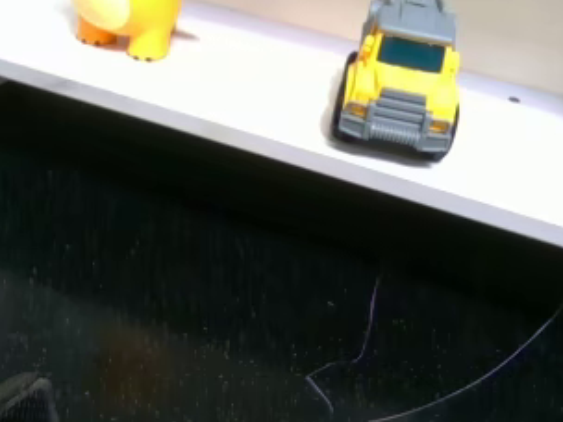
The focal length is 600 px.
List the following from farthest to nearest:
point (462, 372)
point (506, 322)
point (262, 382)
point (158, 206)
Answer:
point (158, 206), point (506, 322), point (462, 372), point (262, 382)

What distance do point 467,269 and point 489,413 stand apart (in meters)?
0.122

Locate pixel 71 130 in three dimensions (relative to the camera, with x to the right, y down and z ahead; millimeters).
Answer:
(-167, -64, 488)

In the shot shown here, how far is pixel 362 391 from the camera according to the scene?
29.8 cm

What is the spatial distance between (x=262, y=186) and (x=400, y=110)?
181 millimetres

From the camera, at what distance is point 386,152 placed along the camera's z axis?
317mm

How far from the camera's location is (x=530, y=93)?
1.428 ft

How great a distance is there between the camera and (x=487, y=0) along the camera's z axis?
1.403ft

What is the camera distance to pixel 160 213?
1.338 ft

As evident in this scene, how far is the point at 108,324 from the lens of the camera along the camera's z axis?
0.315 meters

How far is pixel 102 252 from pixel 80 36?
5.65 inches

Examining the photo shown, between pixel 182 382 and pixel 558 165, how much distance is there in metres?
0.240

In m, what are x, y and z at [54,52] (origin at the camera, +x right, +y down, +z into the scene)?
(-0.138, -0.097, 0.377)

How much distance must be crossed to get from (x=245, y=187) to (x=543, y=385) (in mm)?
241

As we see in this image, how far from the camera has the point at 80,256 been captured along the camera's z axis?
359 millimetres

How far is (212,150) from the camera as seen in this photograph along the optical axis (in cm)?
48.5

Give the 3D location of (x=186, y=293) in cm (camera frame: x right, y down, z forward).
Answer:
(-5.4, 4.7, 34.4)

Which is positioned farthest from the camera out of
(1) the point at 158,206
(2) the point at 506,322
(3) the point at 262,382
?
(1) the point at 158,206

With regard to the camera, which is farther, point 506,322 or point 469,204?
point 506,322

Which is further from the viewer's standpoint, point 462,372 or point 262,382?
point 462,372

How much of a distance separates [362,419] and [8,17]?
0.347 m

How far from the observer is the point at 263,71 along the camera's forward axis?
1.294 feet

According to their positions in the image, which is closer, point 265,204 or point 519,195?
point 519,195
